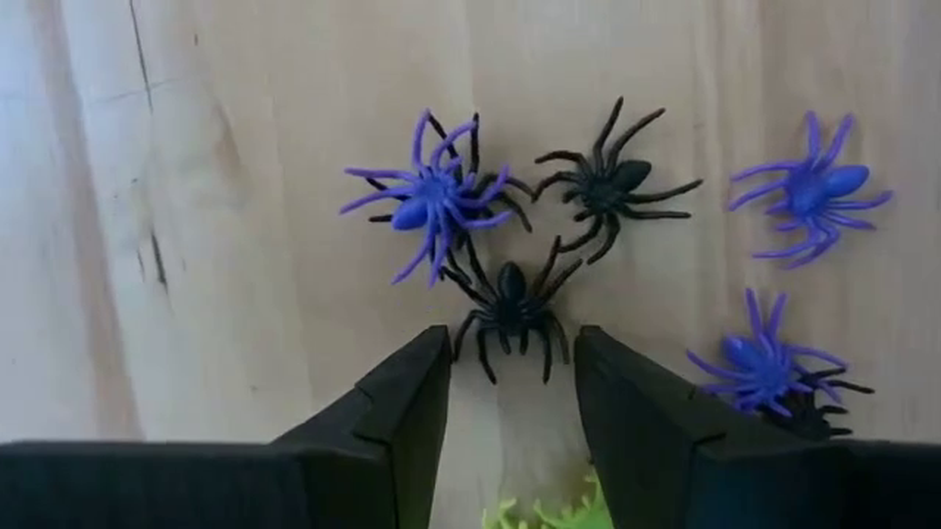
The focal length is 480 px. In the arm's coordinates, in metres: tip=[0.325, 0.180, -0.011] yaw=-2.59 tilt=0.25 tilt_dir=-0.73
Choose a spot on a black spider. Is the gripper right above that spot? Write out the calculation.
Black spider: at (510, 303)
Where the gripper would land: (517, 351)
Gap right in the picture ≈ -0.002 m
Gap up in the picture ≈ 0.013 m
Picture right, in the arm's axes = (cos(yaw), sin(yaw)) = (cos(-2.59), sin(-2.59)) = (-0.852, -0.524)
Picture up, in the arm's axes = (-sin(yaw), cos(yaw)) = (0.524, -0.852)
Move = gap right · picture right + gap up · picture up = -0.002 · (-0.852, -0.524) + 0.013 · (0.524, -0.852) = (0.009, -0.010) m
New position = tip + move = (0.325, 0.180) + (0.009, -0.010) = (0.334, 0.170) m
Length of the move = √(0.009² + (-0.010)²) = 0.013 m
Lined up (within 0.02 m)? 0.013 < 0.02, so yes
